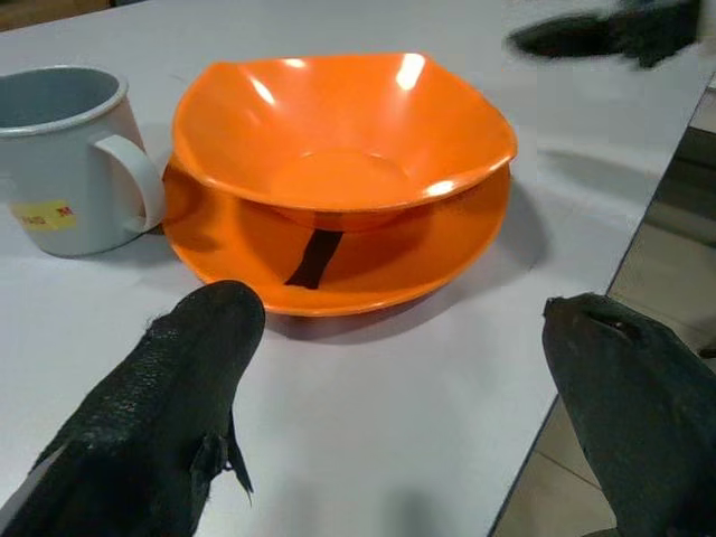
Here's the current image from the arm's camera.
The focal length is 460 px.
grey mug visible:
Yes.
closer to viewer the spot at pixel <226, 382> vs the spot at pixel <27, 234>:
The spot at pixel <226, 382>.
